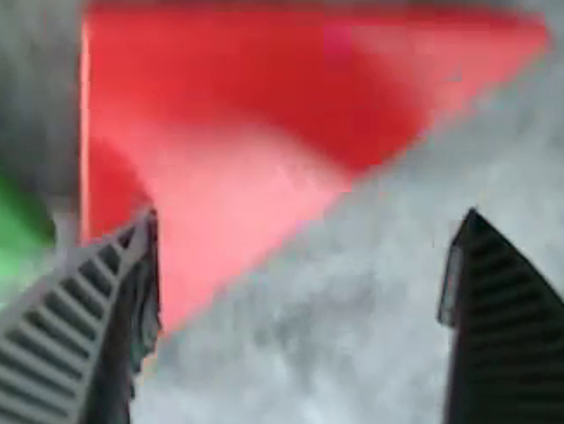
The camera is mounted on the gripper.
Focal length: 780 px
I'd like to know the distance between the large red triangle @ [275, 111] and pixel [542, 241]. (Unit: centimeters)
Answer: 6.5 centimeters.
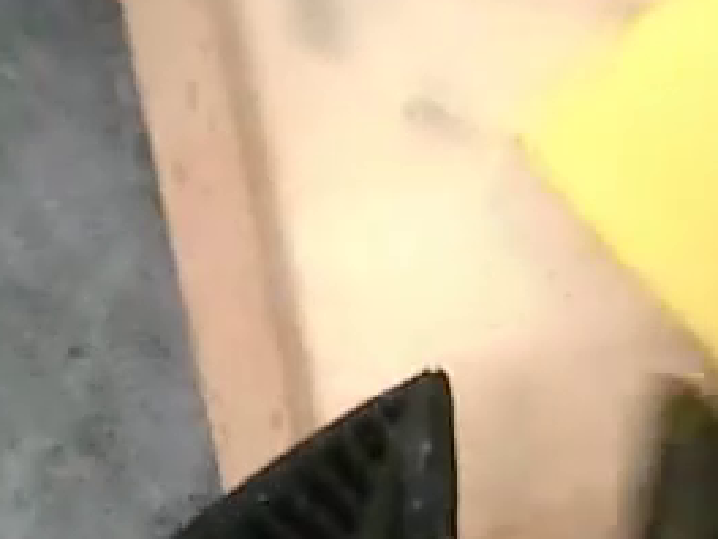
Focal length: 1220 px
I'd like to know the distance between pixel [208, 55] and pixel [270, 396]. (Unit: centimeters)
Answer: 4.1 centimeters.
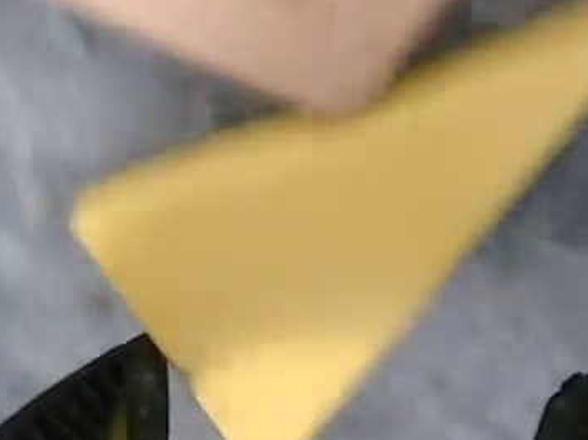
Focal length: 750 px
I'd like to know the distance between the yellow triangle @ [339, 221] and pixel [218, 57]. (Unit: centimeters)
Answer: 2.6 centimeters.
